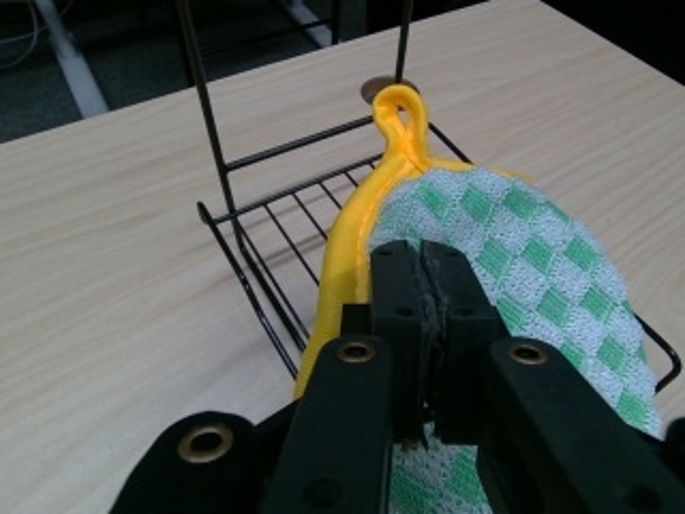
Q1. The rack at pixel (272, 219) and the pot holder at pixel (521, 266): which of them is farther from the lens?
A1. The rack is further away.

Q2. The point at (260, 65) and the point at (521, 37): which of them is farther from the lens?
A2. The point at (260, 65) is further away.

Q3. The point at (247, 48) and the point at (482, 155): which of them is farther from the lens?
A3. The point at (247, 48) is further away.

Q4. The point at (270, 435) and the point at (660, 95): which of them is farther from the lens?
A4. The point at (660, 95) is further away.

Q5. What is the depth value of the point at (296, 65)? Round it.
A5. Close to 40 cm.

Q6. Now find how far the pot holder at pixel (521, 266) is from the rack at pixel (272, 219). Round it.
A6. Just about 18 cm.

